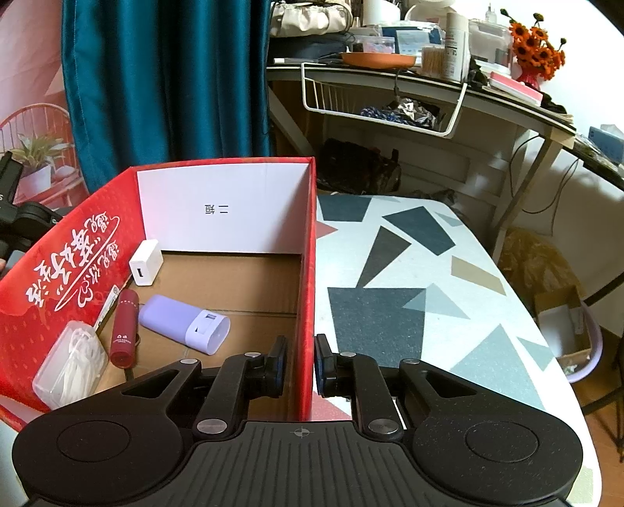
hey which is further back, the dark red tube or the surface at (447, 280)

surface at (447, 280)

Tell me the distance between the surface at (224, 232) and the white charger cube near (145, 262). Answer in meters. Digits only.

0.101

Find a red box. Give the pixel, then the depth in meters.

(218, 242), 0.343 m

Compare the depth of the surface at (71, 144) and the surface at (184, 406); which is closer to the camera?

surface at (184, 406)

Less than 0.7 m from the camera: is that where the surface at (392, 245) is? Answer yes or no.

yes

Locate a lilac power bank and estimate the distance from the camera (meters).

(183, 325), 0.244 m

